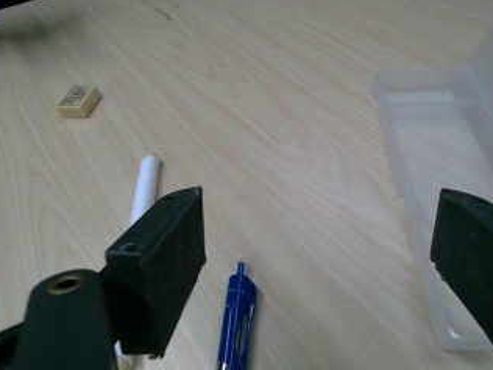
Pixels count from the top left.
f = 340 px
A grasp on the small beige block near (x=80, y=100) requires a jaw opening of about 3.4 cm.
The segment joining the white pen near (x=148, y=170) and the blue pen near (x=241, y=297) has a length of 11.7 cm.
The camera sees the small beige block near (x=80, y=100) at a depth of 29.3 cm.
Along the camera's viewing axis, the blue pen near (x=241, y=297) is 17.6 cm out.
